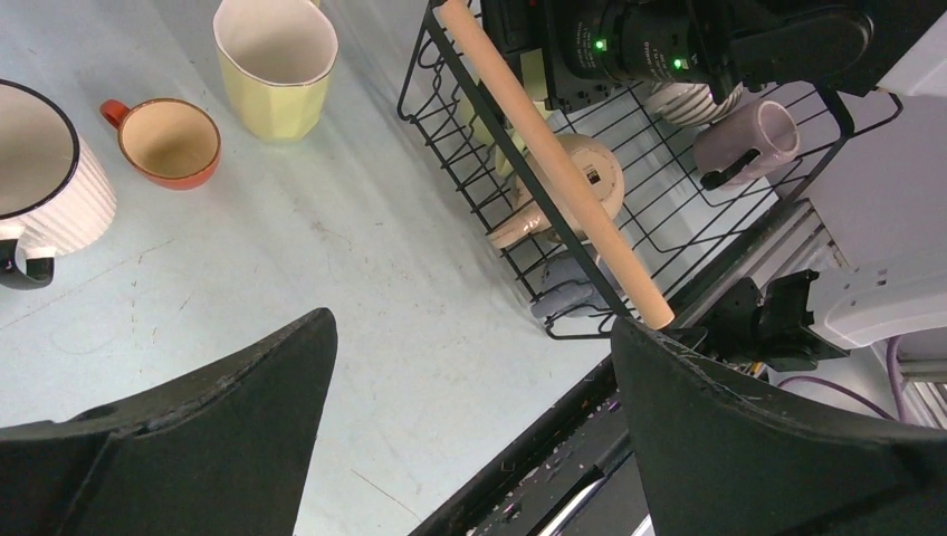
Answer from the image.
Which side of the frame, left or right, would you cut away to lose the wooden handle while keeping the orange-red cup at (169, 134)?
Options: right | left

right

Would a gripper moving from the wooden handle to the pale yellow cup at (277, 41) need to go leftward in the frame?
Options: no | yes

yes

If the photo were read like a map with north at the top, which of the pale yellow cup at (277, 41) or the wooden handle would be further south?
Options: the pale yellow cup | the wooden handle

the wooden handle

